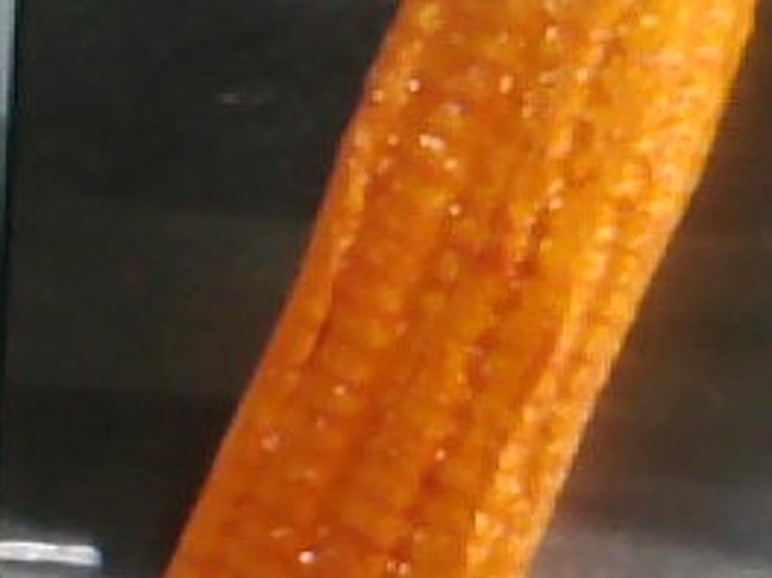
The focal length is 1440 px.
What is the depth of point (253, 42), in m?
0.204
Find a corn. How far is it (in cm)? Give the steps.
Pixel: (526, 136)
Edges: (311, 239), (612, 362)
Apparent size = sqrt((612 - 311)**2 + (362 - 239)**2) = 325 px
Real size ~ 3.7 cm
Depth = focal length * real size / apparent size = 1440 * 3.7 / 325 = 16.4 cm
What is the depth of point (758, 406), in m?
0.190
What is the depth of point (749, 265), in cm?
18.9
